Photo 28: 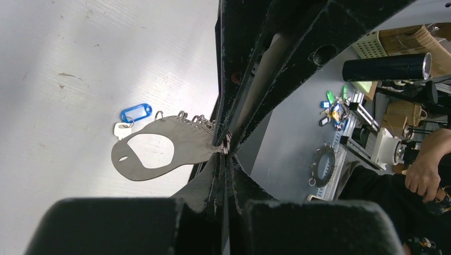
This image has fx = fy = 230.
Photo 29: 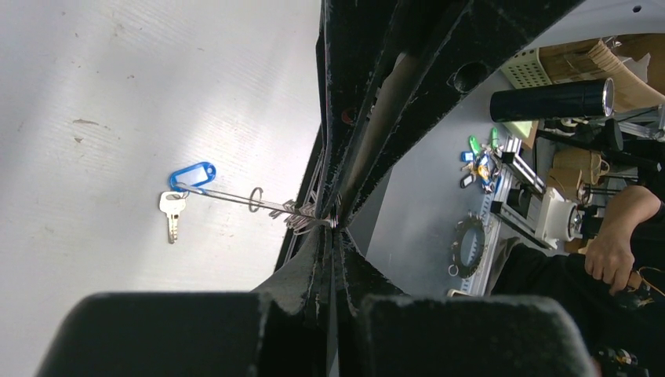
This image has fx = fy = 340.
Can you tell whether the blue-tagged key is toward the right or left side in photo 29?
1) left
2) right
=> 1
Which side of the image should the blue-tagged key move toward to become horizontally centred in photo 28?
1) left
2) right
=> 2
